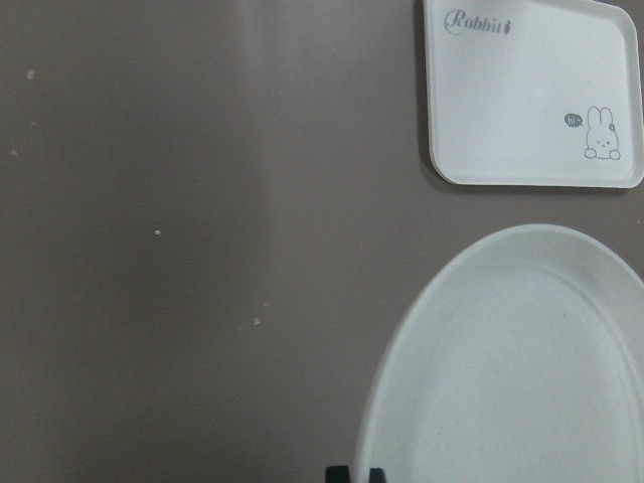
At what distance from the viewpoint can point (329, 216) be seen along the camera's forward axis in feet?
1.371

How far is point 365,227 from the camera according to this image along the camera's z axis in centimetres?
43.0

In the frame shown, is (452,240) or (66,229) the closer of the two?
(66,229)

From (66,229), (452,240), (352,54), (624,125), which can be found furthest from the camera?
(624,125)

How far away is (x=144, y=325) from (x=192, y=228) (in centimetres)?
8.3

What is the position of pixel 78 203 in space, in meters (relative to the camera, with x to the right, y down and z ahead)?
(-0.180, -0.030, 0.346)

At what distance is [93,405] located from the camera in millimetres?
340

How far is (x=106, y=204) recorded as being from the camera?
35.2 cm

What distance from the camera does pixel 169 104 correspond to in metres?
0.373

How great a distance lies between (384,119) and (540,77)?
201mm

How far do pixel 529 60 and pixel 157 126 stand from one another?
39.3 centimetres

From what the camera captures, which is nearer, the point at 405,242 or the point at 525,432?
the point at 525,432

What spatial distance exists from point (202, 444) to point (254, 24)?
1.146 ft

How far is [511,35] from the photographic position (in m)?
0.497

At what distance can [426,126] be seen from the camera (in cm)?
45.9

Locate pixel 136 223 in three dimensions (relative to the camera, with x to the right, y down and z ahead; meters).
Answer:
(-0.143, -0.016, 0.359)

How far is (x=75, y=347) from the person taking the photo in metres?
0.340

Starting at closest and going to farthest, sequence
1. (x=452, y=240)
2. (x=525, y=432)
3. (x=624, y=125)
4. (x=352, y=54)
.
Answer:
(x=525, y=432)
(x=352, y=54)
(x=452, y=240)
(x=624, y=125)

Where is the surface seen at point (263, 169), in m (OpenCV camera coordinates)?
(-0.050, -0.064, 0.398)

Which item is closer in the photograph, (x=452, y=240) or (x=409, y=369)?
(x=409, y=369)

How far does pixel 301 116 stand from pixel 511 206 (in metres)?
0.246

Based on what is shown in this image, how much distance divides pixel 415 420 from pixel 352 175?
0.919ft

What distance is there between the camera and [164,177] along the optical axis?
14.52 inches
